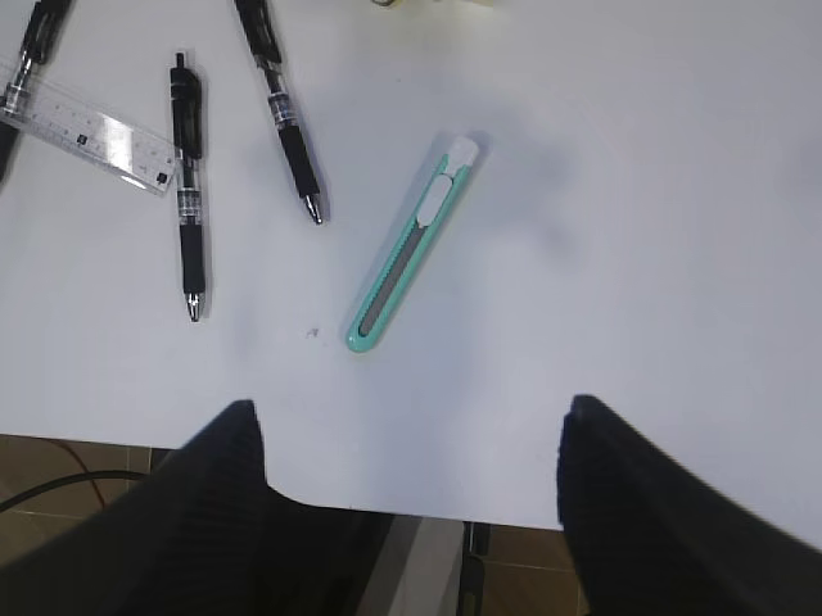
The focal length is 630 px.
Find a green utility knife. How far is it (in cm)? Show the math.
Pixel: (450, 179)
Opposite edges: (354, 351), (471, 140)
Span in the image = sqrt((471 - 354)^2 + (351 - 140)^2) = 241 px
True span ≈ 12.7 cm
Distance = focal length * true span / span in the image = 630 * 12.7 / 241 = 33.2 cm
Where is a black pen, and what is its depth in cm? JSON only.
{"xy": [41, 50], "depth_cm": 36.1}
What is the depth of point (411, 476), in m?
0.346
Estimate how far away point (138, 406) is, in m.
0.367
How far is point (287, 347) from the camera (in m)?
0.354
